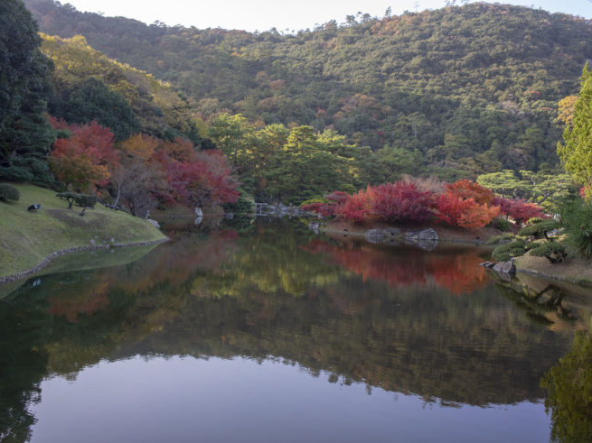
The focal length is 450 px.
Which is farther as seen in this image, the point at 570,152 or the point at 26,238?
the point at 570,152

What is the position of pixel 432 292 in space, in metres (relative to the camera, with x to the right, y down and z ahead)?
(3.43, 1.80, 11.48)

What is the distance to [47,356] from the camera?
6383mm

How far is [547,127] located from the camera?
184 ft

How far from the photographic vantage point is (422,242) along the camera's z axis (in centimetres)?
2472

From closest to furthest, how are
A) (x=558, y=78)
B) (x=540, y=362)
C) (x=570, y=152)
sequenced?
(x=540, y=362) < (x=570, y=152) < (x=558, y=78)

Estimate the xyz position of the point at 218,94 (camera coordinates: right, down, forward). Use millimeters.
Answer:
(-11947, -19568, 69683)

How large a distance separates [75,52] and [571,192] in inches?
1322

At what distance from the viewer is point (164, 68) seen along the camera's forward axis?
75447 mm

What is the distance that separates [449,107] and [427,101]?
3.49 meters

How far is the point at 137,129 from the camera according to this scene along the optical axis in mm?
30866

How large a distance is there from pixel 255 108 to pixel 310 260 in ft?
177

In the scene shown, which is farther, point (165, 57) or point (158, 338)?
point (165, 57)

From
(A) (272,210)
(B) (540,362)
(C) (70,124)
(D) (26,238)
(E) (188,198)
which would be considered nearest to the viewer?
(B) (540,362)

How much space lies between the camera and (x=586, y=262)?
13.7 metres

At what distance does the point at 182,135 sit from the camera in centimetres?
3727

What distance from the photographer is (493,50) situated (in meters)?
77.2

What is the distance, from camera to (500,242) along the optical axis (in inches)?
967

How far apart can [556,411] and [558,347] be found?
2.56 m

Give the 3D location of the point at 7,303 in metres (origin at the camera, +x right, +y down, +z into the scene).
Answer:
(-5.61, 1.60, 8.78)

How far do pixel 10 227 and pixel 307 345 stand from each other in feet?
33.0

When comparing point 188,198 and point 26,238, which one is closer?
point 26,238

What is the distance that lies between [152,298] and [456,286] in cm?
789
